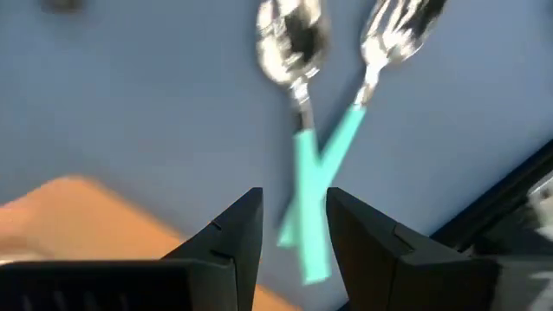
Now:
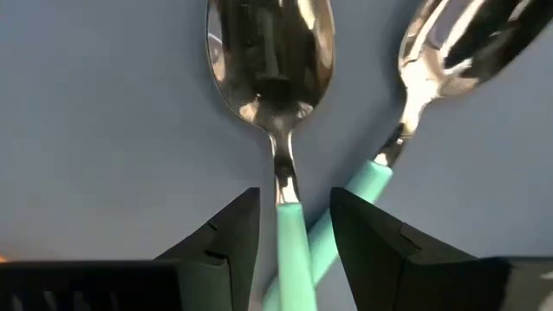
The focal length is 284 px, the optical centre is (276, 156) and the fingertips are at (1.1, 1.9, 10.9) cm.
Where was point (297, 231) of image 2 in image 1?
[309, 149]
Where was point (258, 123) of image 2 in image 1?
[283, 80]
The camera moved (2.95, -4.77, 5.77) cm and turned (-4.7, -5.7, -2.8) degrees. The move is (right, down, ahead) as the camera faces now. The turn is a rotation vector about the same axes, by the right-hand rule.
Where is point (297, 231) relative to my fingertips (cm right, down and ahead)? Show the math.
Match in image 1: (309, 149)
Lens distortion: small
With the camera's turn undone = (309, 149) rotated by (4.7, 5.7, 2.8) degrees = (339, 128)
Disparity in y = 128 − 231 = -103 px
Pixels from centre = 128 − 156 = -28 px
Depth = (focal length × move down − pixels from centre × move ahead) ÷ disparity = (284 × (-4.77) − (-28) × 5.77) ÷ (-103) = (-1354.68 − (-161.56)) ÷ (-103) = -1193.12 ÷ (-103) = 11.6 cm
Right of the camera = (x − centre x) × depth ÷ focal length = (297 − 276) × 11.6 ÷ 284 = 0.9 cm
Down from the camera = (y − centre y) × depth ÷ focal length = (231 − 156) × 11.6 ÷ 284 = 3.1 cm
Offset = (right, down, depth) − fingertips = (0.9, 3.1, 11.6) − (1.1, 1.9, 10.9) = (-0.2, 1.2, 0.7) cm
Between the fingers? maybe
